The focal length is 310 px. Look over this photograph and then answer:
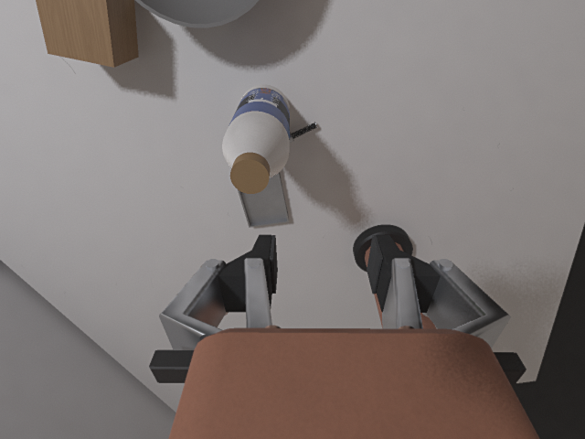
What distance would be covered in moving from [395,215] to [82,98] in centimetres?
43.3

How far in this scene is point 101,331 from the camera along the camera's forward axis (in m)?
0.635

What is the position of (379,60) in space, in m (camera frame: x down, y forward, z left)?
(-0.174, 0.345, -0.096)

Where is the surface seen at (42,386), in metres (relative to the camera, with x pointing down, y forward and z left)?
(0.290, 0.545, 0.435)

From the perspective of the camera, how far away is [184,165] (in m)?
0.418

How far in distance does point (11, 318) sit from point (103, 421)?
0.288m

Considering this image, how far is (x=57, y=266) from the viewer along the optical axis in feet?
1.733

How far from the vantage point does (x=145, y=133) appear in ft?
1.287

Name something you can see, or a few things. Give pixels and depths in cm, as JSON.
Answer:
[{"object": "block", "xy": [90, 30], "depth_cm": 27.8}, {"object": "bottle", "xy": [258, 138], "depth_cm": 25.5}, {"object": "bolt", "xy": [302, 132], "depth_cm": 38.3}, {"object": "tray", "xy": [266, 205], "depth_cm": 45.2}]

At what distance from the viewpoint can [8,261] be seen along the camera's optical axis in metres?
0.521

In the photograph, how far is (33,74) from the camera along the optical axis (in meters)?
0.353

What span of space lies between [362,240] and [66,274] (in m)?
0.504

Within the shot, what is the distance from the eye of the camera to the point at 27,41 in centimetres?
33.4

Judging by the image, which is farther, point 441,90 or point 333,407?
point 441,90

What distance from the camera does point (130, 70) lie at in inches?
13.80

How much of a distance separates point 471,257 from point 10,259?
0.760 m

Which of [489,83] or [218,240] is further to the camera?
[218,240]

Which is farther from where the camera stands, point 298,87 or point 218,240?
point 218,240
